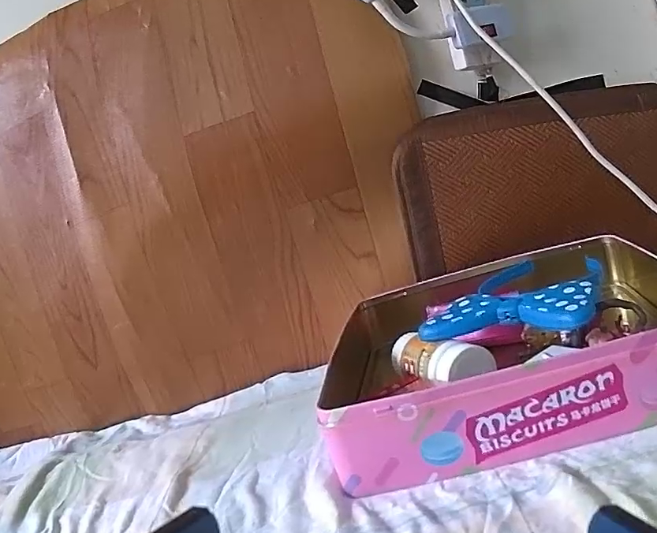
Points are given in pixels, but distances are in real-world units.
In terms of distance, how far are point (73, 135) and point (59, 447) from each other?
41.2 centimetres

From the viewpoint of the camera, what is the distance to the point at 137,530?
1.440 feet

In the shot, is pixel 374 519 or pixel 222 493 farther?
pixel 222 493

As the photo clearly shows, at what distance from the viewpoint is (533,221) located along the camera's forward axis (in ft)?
2.17

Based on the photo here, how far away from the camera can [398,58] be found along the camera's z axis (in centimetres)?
64.5

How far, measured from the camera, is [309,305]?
72.2 centimetres

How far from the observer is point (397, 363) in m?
0.54

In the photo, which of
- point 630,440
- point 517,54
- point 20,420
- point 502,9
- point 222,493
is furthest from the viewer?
point 20,420

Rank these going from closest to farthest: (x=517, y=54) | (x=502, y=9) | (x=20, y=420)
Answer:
(x=502, y=9) → (x=517, y=54) → (x=20, y=420)

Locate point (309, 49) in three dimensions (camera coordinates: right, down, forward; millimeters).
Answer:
(-28, -255, 653)

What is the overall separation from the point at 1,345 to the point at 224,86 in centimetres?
48.7

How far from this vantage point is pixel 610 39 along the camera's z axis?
2.103 ft

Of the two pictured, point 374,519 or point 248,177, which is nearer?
point 374,519

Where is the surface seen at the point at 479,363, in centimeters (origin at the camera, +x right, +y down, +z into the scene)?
(12.6, 7.9, 46.9)

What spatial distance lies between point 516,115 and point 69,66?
56.0cm

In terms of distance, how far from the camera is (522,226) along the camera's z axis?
2.178 feet

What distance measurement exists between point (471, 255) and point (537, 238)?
0.272 ft

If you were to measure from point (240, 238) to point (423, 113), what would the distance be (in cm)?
26.0

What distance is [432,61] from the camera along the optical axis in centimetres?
65.8

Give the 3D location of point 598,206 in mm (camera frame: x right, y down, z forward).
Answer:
(320, -82, 651)

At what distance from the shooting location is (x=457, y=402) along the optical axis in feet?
1.20

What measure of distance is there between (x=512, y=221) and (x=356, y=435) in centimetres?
38.2

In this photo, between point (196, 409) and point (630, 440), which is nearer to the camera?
point (630, 440)
